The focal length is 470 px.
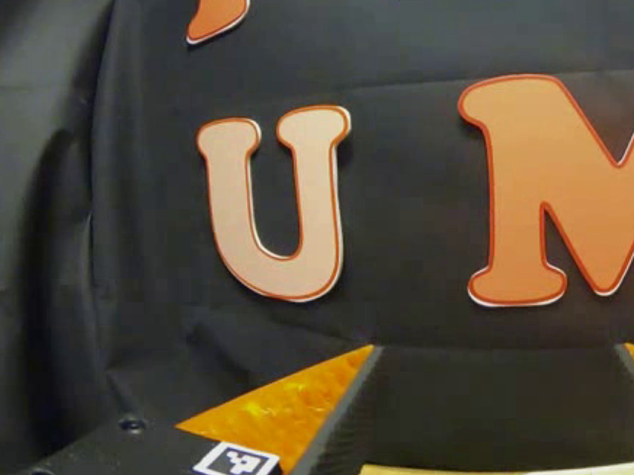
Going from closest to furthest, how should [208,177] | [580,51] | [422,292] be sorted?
[580,51] < [422,292] < [208,177]

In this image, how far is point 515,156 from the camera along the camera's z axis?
450 mm

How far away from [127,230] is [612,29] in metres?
0.83

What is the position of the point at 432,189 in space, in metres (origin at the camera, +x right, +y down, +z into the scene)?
(0.131, -0.062, 0.515)

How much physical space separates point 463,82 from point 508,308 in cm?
30.1

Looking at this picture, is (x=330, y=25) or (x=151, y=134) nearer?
(x=330, y=25)

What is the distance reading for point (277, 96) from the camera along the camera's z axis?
606 millimetres

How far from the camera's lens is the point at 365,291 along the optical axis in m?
0.58

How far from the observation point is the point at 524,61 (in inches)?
17.28

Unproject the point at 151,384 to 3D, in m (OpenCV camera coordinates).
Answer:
(-0.320, 0.308, 0.778)

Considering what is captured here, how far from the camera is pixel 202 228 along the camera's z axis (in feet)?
2.33

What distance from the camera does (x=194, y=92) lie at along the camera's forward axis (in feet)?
2.23

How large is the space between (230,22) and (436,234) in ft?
1.53

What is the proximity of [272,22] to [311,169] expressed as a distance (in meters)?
0.25

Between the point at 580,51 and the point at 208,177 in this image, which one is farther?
the point at 208,177

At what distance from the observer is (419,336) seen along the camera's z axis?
554 mm

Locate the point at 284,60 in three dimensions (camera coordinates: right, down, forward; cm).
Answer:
(-5.7, -26.6, 59.7)

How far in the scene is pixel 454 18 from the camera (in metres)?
0.47

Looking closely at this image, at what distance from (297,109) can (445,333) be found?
367 mm

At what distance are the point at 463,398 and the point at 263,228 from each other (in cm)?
35.1

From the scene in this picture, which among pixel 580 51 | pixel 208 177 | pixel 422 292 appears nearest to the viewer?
pixel 580 51

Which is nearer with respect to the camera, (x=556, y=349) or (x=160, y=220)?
(x=556, y=349)

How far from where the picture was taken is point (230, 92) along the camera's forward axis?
64.4 centimetres
